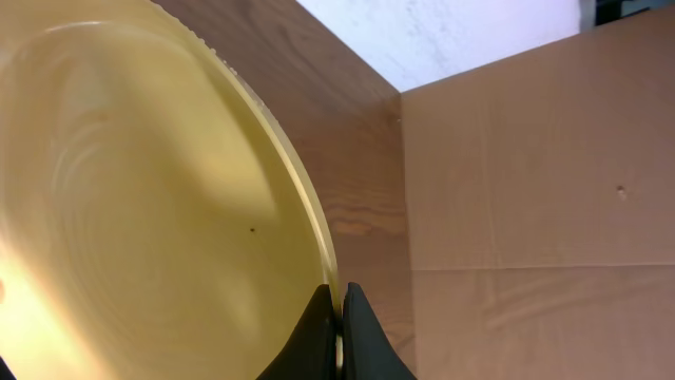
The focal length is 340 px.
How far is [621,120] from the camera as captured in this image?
1.803 ft

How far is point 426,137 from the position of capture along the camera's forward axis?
0.739 metres

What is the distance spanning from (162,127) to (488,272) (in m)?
0.643

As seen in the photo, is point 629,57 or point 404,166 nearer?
point 629,57

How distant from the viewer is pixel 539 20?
582 millimetres

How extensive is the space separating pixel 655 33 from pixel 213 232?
0.745 meters

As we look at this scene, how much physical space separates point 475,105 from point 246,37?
0.473 metres

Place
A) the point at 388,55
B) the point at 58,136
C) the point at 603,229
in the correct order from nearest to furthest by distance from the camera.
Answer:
the point at 58,136 < the point at 603,229 < the point at 388,55

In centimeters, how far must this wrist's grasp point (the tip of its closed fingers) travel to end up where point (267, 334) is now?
4.3

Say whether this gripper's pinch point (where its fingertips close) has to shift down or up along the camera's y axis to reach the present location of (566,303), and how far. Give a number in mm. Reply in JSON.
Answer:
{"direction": "down", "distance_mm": 154}

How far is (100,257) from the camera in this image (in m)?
0.134

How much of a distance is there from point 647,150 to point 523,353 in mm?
381

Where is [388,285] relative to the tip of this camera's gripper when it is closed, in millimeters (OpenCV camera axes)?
(99, 142, 528)

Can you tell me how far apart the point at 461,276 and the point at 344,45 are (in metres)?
0.488

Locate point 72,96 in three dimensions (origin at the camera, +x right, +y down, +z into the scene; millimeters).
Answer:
(-94, -33, 121)

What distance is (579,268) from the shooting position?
55.4 cm

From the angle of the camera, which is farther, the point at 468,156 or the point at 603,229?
the point at 468,156

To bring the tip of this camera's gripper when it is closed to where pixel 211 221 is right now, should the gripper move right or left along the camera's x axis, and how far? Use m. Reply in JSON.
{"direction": "left", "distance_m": 0.044}

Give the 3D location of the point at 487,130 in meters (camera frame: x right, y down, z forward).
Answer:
(0.301, -0.114, 0.669)

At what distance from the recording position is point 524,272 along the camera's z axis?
1.961 ft

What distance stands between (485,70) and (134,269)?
72.7 cm

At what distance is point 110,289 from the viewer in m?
0.136

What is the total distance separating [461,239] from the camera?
668 mm

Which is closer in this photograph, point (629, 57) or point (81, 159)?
point (81, 159)

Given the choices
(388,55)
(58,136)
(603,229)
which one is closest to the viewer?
(58,136)

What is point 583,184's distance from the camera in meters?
0.567

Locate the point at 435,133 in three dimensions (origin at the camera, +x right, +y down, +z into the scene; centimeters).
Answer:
(21.5, -11.7, 73.0)
